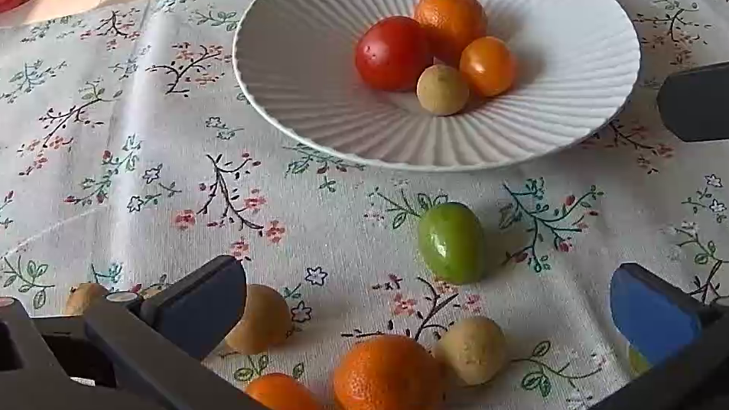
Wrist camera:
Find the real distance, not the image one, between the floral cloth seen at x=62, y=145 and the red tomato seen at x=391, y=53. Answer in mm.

194 millimetres

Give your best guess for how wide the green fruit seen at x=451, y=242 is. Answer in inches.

1.0 inches

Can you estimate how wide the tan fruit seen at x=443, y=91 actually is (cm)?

2.4 centimetres

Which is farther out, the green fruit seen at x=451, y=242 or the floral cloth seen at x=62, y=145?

the floral cloth

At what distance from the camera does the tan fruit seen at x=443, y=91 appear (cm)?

27.2 centimetres

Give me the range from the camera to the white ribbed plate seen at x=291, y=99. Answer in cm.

25.6 centimetres

